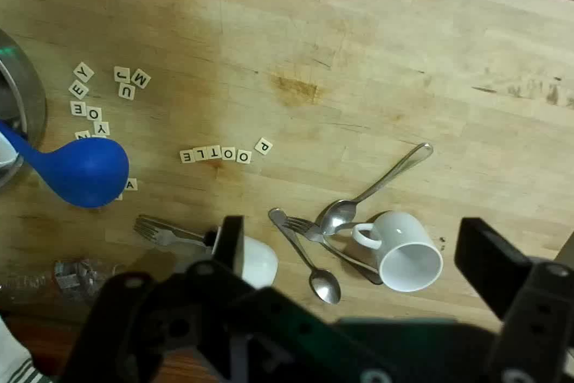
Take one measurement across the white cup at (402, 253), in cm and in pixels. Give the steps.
Actual size ≈ 11.2 cm
Endpoints: (378, 217), (425, 287)
Size in pixels = √((425 - 378)² + (287 - 217)²) = 84 px
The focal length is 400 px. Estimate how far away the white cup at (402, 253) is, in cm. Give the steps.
Depth = focal length × actual size / size in pixels = 400 × 11.2 / 84 = 53.3 cm
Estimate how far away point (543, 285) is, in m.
0.108
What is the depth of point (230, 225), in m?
0.145
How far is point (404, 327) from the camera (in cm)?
9.5
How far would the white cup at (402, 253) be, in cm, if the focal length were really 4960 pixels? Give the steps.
Depth = focal length × actual size / size in pixels = 4960 × 11.2 / 84 = 661.3 cm
